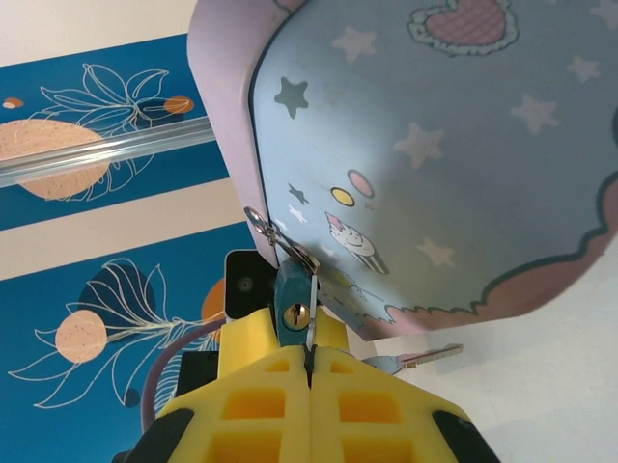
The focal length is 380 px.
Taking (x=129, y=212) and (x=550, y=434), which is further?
(x=129, y=212)

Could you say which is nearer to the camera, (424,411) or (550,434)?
(424,411)

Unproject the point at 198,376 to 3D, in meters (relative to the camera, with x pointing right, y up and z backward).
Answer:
(-0.054, -0.072, -0.186)

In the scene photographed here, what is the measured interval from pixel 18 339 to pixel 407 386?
36.81 inches

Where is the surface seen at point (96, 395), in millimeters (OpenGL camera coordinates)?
(-416, -325, -741)

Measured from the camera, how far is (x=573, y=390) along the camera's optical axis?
0.203 m

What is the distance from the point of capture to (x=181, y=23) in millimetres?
594

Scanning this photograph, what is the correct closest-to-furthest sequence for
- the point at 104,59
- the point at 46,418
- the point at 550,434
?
the point at 550,434, the point at 104,59, the point at 46,418

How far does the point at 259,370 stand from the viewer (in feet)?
0.254

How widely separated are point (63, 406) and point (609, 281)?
0.894 meters

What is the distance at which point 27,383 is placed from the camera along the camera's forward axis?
742mm

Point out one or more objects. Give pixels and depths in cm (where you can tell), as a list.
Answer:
- light-blue cartoon tin (435, 145)
- small blue padlock (291, 293): 12.5 cm
- key (429, 356)

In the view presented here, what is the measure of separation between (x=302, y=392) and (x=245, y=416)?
0.045ft

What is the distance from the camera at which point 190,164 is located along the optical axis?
861 millimetres

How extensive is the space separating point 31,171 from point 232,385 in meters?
0.974

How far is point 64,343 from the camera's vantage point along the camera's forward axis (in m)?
0.761

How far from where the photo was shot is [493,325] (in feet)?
0.882

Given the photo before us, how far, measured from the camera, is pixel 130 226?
823 mm
